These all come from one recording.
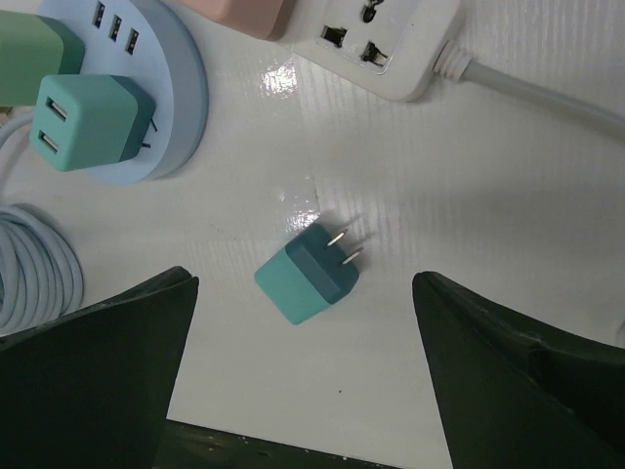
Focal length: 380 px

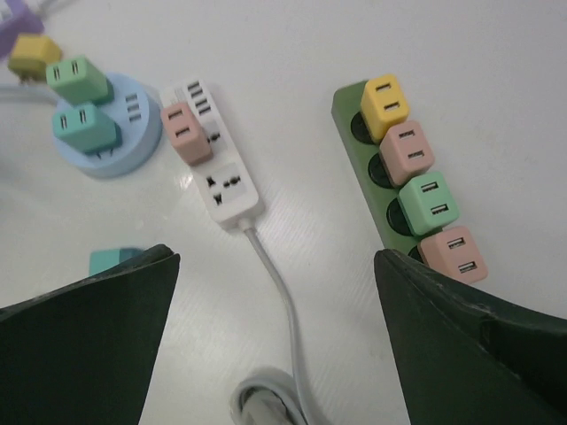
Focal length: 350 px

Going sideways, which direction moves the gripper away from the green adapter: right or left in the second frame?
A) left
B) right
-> A) left
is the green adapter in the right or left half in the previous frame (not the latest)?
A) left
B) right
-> A) left
